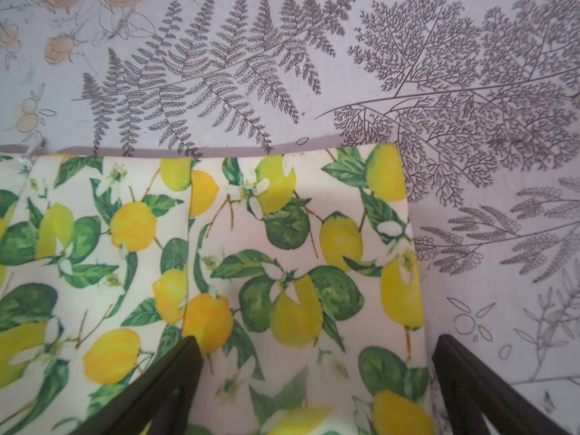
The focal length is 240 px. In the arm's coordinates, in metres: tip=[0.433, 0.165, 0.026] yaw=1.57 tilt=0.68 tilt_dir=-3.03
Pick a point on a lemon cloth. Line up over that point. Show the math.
Lemon cloth: pixel (255, 254)
Going straight down, the gripper lands at: (319, 352)
Error right in the image ≈ -0.027 m
Error up in the image ≈ 0.035 m
Image right, in the arm's axes = (cos(yaw), sin(yaw)) = (cos(1.57), sin(1.57)) = (0.001, 1.000)
Image up, in the arm's axes = (-sin(yaw), cos(yaw)) = (-1.000, 0.001)
Move = error right × image right + error up × image up = -0.027 × (0.001, 1.000) + 0.035 × (-1.000, 0.001) = (-0.035, -0.027) m
Target = tip + move = (0.433, 0.165) + (-0.035, -0.027) = (0.398, 0.138) m
Distance to move = √((-0.035)² + (-0.027)²) = 0.044 m
Lined up already (within 0.02 m)? 0.044 ≥ 0.02, so no
